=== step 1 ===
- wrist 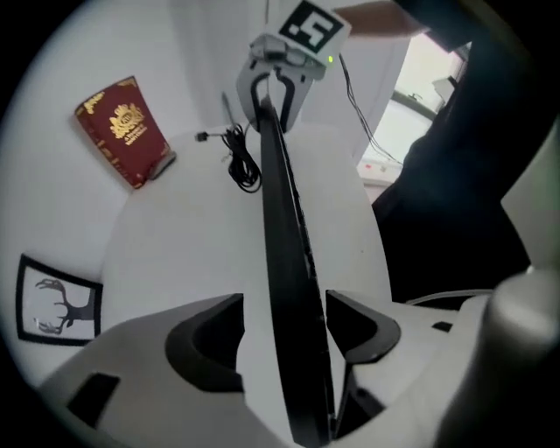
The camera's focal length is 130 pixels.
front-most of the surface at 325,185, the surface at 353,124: the surface at 325,185
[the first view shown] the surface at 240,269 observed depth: 18 cm
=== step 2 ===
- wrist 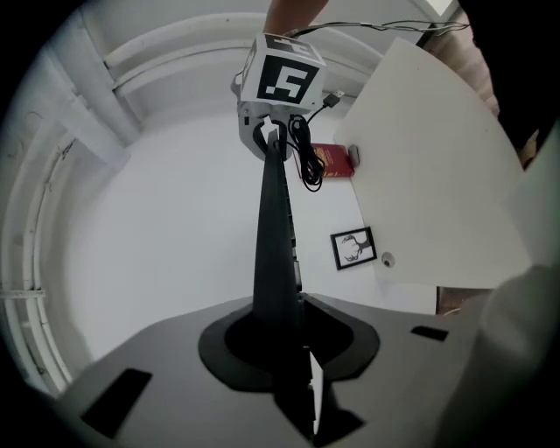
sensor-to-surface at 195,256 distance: 44 cm
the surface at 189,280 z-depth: 41 cm
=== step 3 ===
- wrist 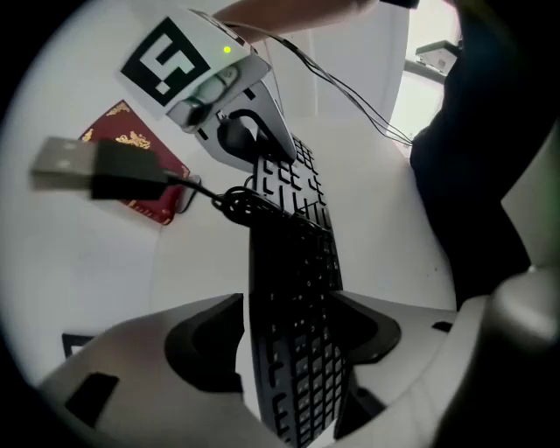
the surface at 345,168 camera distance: 23 cm
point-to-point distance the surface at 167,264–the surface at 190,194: 17 cm
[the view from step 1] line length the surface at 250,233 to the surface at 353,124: 115 cm
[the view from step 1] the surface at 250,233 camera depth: 21 cm
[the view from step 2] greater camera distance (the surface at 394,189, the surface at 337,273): the surface at 337,273
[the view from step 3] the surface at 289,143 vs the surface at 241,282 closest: the surface at 289,143
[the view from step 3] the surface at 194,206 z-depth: 28 cm
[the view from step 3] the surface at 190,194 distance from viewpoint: 28 cm
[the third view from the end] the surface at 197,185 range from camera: 25 cm
